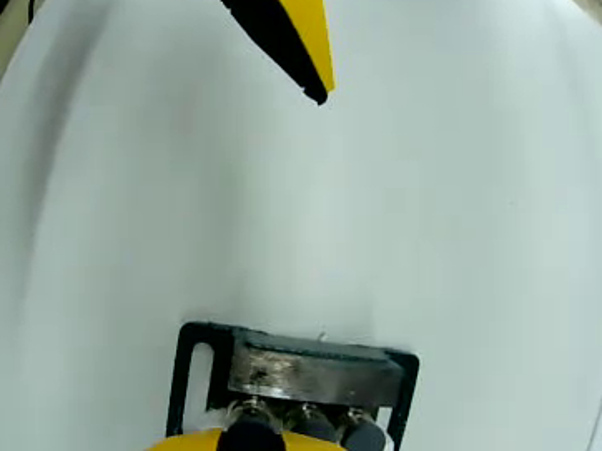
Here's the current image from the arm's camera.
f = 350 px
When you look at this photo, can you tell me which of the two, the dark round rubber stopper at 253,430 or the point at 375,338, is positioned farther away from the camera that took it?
The point at 375,338
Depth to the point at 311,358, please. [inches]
5.5 in
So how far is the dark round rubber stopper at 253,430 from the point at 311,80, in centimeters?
11.6 cm
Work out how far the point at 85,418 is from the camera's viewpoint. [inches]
6.0 in
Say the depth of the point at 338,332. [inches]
7.4 in
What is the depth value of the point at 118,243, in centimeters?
17.7 cm
